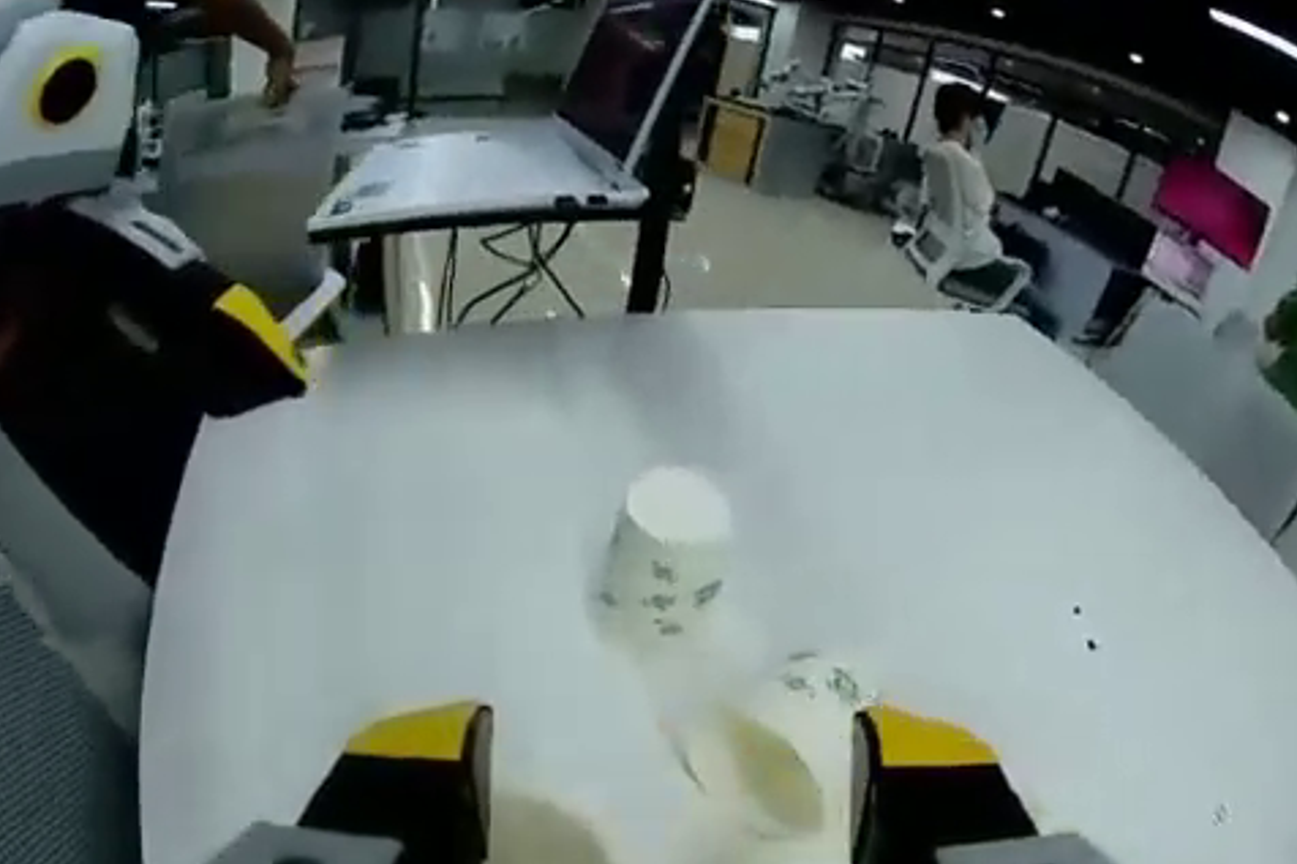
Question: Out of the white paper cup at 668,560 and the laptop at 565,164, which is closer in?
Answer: The white paper cup.

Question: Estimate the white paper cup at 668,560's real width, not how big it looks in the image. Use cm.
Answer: 5.7 cm.

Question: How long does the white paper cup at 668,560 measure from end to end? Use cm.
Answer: 9.0 cm.

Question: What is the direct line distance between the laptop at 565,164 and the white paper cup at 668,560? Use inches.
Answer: 15.9 in.

